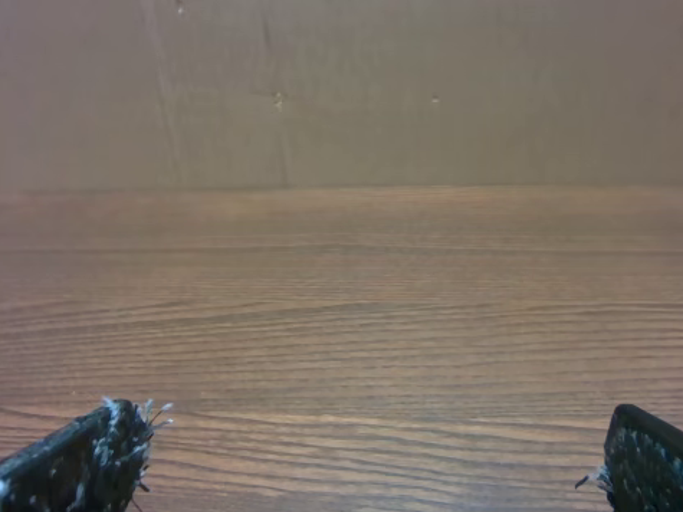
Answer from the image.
[INFO] 3D dist pixel (130, 440) to pixel (6, 225): 64 cm
[INFO] depth to pixel (554, 347): 33 cm
[INFO] pixel (383, 366) vs pixel (204, 168) nearer: Pixel (383, 366)
